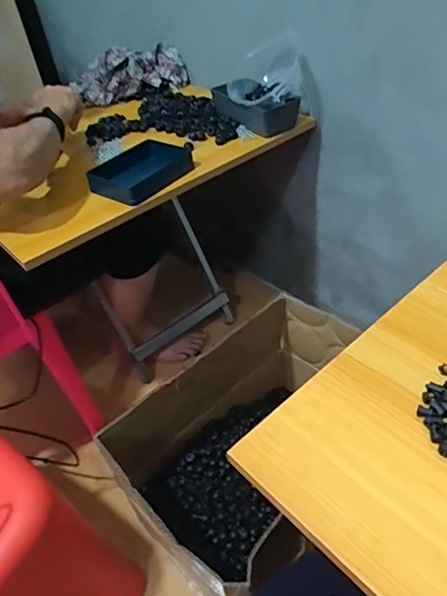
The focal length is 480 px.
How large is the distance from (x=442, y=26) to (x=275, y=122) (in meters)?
0.287

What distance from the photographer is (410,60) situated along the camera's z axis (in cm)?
72.7

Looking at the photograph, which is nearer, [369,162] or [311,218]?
[369,162]

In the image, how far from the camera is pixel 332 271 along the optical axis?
3.559 feet

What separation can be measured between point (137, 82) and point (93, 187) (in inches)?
17.40

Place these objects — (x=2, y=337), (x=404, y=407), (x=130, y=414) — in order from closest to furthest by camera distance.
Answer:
(x=404, y=407), (x=130, y=414), (x=2, y=337)

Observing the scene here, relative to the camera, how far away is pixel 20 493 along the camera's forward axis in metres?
0.591

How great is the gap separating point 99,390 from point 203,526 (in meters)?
0.475

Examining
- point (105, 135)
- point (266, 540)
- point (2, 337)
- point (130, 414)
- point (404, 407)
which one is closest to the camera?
point (404, 407)

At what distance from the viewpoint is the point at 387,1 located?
0.717 m

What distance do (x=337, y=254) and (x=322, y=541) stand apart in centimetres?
76.7

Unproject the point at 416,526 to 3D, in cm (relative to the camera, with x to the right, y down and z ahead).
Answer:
(14.1, 16.7, 35.0)

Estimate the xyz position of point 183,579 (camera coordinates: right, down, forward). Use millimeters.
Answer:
(-66, 465, 791)

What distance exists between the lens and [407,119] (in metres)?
0.760

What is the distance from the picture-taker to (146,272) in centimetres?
97.2

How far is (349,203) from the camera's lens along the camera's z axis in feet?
3.092

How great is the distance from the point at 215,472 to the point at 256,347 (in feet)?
0.759

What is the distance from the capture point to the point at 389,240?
0.906 meters

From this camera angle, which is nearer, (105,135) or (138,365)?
(105,135)

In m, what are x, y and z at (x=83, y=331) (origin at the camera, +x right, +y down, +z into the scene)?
(-0.387, 0.092, 1.322)

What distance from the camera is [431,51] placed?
0.698 metres

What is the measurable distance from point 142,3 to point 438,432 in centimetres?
108.6
